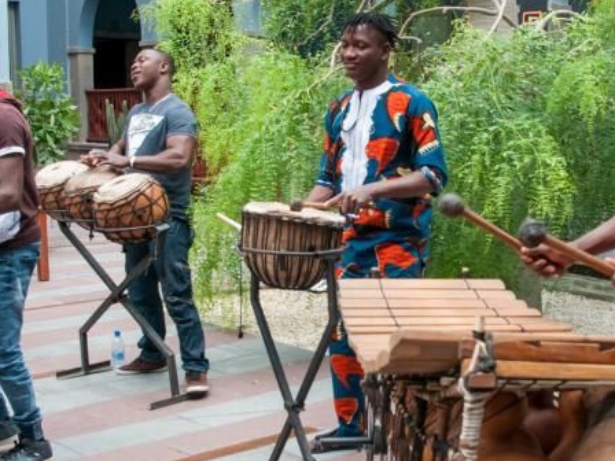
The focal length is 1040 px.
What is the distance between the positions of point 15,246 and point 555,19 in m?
4.22

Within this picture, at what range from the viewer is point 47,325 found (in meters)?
7.85

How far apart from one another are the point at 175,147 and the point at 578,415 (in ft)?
12.5

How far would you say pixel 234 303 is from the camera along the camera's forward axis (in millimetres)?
7865

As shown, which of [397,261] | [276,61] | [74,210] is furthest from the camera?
[276,61]

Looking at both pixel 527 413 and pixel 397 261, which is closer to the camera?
pixel 527 413

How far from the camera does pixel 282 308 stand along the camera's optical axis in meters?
8.83

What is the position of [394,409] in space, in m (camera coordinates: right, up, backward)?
(0.22, -0.45, -2.59)

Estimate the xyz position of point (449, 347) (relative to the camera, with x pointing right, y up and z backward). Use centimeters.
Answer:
(28, -23, -200)

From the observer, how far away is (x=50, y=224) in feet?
42.1

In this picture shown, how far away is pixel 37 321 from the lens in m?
7.99

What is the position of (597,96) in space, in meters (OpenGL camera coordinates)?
(1.66, 0.77, -5.91)

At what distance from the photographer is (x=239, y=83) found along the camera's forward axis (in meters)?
7.41

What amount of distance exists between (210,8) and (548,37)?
2.85 m

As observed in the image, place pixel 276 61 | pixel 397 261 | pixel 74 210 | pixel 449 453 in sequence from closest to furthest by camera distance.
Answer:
pixel 449 453, pixel 397 261, pixel 74 210, pixel 276 61

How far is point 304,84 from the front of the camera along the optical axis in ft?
22.5

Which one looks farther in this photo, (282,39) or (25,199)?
(282,39)

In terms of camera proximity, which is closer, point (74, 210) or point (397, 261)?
point (397, 261)

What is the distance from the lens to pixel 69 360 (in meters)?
6.81

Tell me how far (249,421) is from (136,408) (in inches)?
26.9

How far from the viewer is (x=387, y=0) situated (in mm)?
7534

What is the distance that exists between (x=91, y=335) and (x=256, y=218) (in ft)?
12.0

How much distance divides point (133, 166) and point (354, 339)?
3.65 metres
